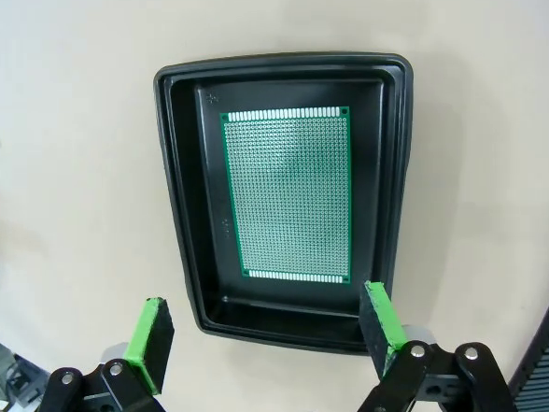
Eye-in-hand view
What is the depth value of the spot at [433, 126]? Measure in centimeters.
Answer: Depth: 17.6 centimeters.
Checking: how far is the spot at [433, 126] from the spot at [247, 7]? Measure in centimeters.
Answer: Estimated: 12.9 centimeters.
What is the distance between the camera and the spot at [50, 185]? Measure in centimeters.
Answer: I'd say 26.9 centimeters.
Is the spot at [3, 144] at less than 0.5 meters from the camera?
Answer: yes
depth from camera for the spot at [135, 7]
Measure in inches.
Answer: It's roughly 7.4 inches from the lens.
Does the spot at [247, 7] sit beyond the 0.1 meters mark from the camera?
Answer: yes
